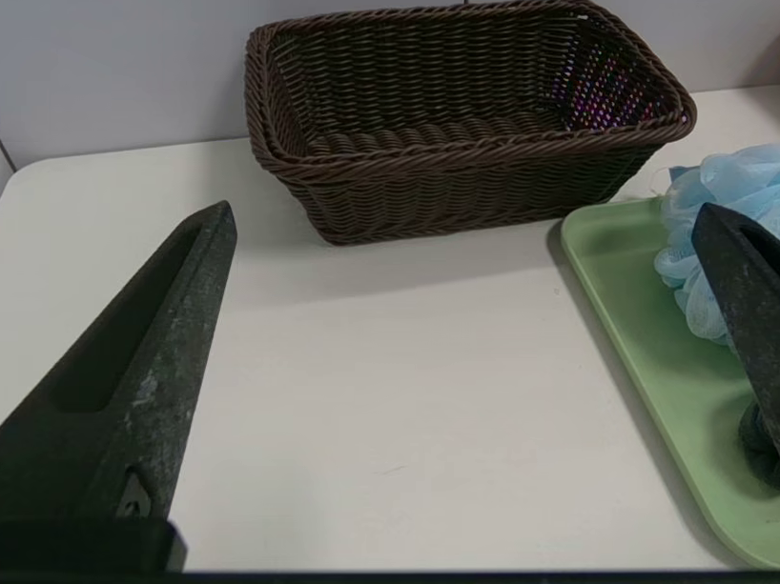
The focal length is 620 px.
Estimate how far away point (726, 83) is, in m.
0.616
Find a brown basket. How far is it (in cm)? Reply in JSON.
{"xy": [455, 118], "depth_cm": 56.2}
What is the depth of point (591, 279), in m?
0.424
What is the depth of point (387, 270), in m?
0.438
